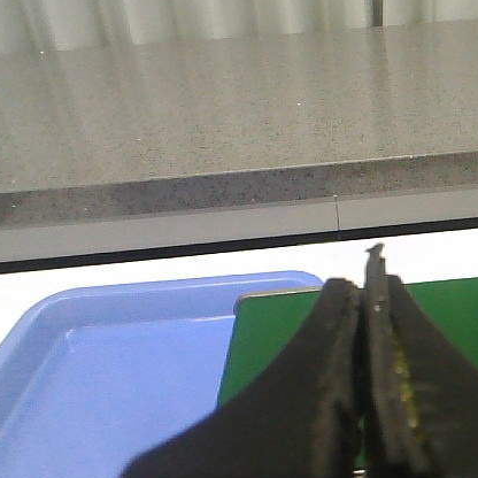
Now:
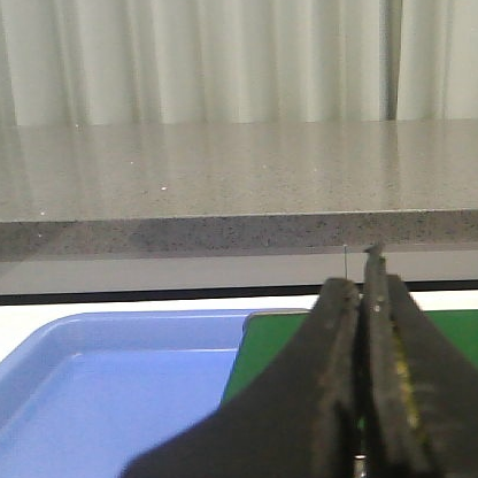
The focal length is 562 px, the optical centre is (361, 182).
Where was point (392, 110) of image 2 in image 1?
[378, 13]
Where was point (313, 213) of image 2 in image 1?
[298, 165]
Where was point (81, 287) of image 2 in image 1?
[67, 253]
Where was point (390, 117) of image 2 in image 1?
[376, 23]
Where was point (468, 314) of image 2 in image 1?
[464, 283]
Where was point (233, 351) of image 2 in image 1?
[229, 318]
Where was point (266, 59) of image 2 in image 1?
out of view
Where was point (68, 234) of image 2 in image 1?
[44, 203]
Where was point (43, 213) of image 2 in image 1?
[14, 180]
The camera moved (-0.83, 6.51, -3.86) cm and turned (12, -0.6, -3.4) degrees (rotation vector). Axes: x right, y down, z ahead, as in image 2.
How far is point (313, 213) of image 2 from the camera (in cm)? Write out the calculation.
In image 1: (298, 165)
Lens distortion: small
With the camera's turn undone = (298, 165) rotated by (-12, 0.6, 3.4) degrees = (301, 280)
Parallax in y = 280 - 213 = 67 px
Pixels from centre = 280 - 182 = 98 px
Depth = (focal length * move down - pixels from centre * move ahead) / parallax = (562 * 6.51 - 98 * (-3.86)) / 67 = (3658.62 - (-378.28)) / 67 = 4036.9 / 67 = 60.3 cm
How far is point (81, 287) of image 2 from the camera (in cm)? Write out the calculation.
In image 1: (67, 253)
Lens distortion: small
With the camera's turn undone = (67, 253) rotated by (-12, 0.6, 3.4) degrees = (54, 358)
Parallax in y = 358 - 287 = 71 px
Pixels from centre = 358 - 182 = 176 px
Depth = (focal length * move down - pixels from centre * move ahead) / parallax = (562 * 6.51 - 176 * (-3.86)) / 71 = (3658.62 - (-679.36)) / 71 = 4337.98 / 71 = 61.1 cm
